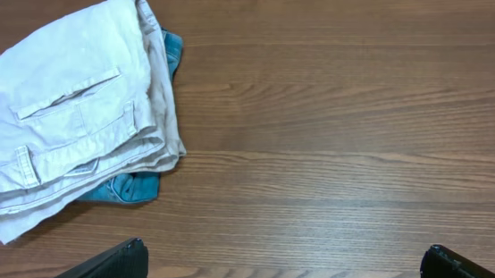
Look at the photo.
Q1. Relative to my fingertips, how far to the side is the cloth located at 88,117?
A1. Left 25.4 cm

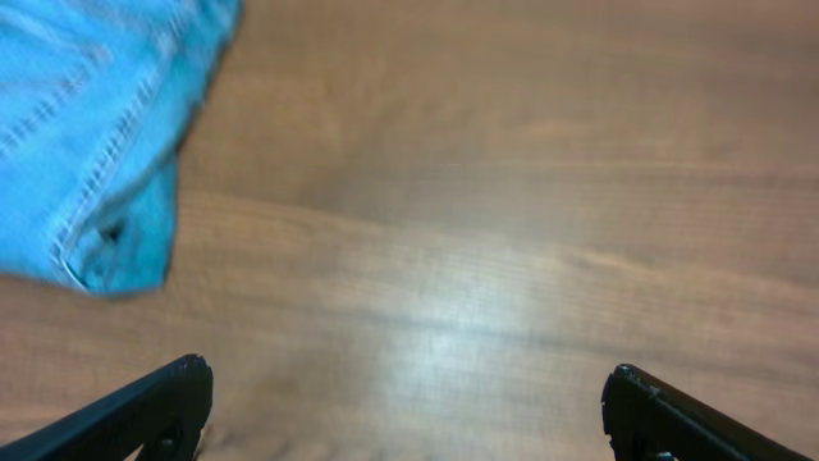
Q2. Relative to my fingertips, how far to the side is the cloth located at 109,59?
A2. Left 22.8 cm

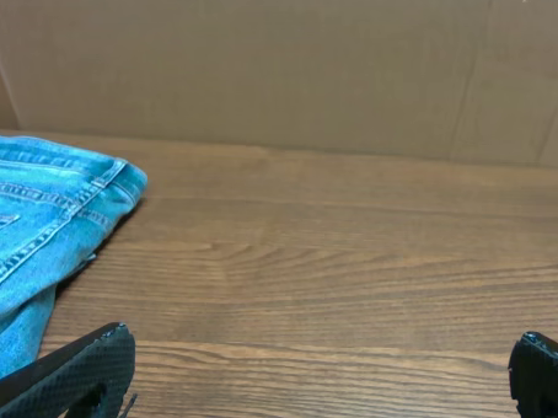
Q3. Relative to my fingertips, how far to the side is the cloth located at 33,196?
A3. Left 26.8 cm

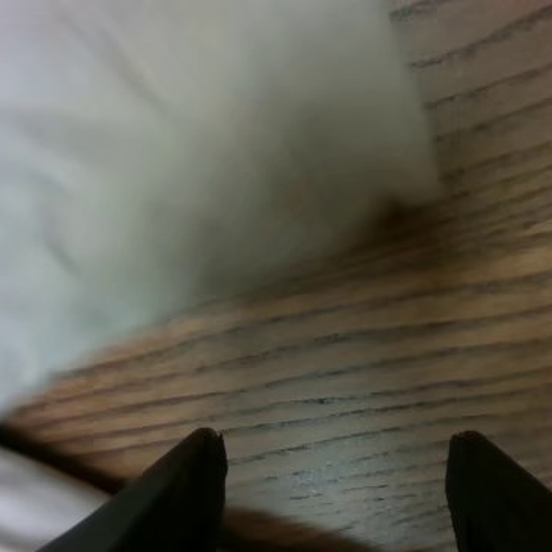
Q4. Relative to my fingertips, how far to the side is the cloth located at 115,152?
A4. Left 5.5 cm

